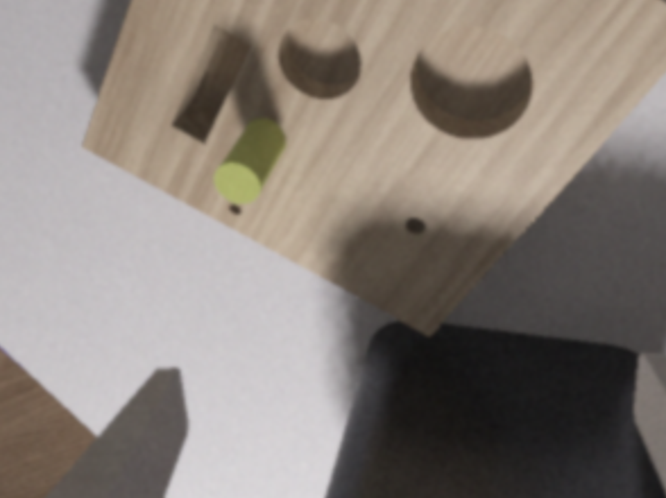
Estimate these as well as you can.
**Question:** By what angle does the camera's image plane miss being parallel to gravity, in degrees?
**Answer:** 50

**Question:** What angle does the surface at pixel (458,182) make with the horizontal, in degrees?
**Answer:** 0

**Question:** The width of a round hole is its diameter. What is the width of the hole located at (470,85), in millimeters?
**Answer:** 37

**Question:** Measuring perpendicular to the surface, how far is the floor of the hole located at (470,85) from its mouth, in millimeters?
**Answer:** 13

